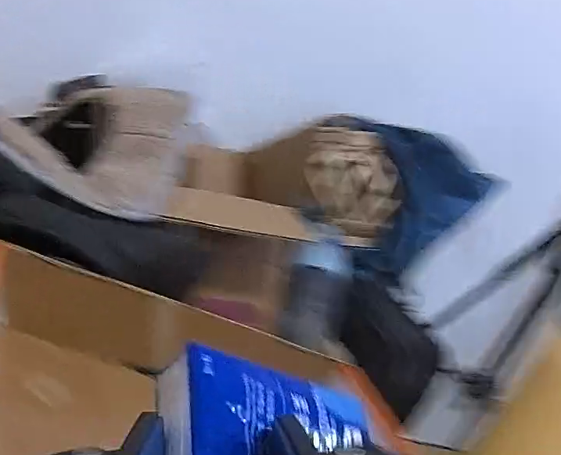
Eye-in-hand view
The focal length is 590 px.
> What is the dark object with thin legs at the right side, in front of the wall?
It looks like part of a tripod or a similar stand.
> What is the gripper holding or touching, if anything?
A blue box-like item with white print
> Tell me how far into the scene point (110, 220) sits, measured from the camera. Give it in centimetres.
49.0
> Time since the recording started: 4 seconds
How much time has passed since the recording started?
4 seconds have passed since the recording started.
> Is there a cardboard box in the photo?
Yes, there is.
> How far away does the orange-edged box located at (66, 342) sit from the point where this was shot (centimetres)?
42.5
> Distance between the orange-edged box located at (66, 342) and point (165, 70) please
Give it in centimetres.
60.7
